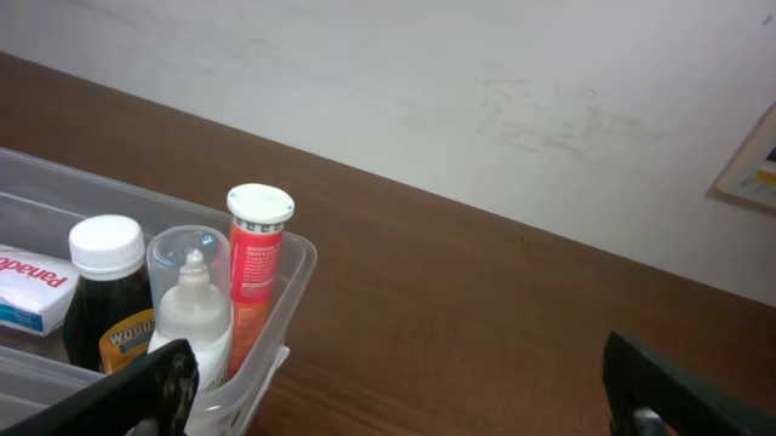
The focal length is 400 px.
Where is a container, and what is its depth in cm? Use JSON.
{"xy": [52, 194], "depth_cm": 26.7}
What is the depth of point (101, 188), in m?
0.262
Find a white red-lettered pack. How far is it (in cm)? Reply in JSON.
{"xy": [39, 277], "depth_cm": 25.9}
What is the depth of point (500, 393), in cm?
31.9
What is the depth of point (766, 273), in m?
0.567
